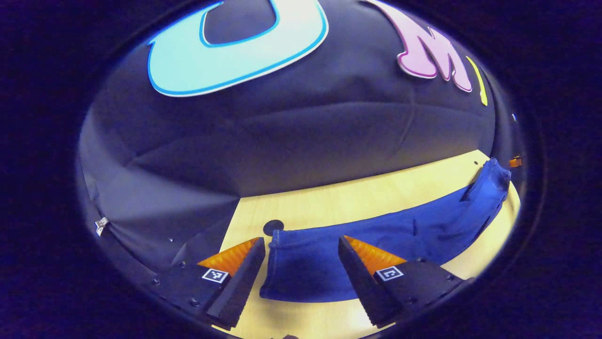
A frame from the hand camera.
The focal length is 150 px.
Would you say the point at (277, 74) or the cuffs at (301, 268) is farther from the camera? The cuffs at (301, 268).
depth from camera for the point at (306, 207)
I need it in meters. 0.314 meters.
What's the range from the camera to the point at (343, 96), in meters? 0.187 meters.
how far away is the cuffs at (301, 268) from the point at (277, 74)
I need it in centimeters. 32.5 centimeters.
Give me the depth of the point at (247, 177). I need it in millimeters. 308 millimeters.
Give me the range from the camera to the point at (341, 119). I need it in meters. 0.219 meters.
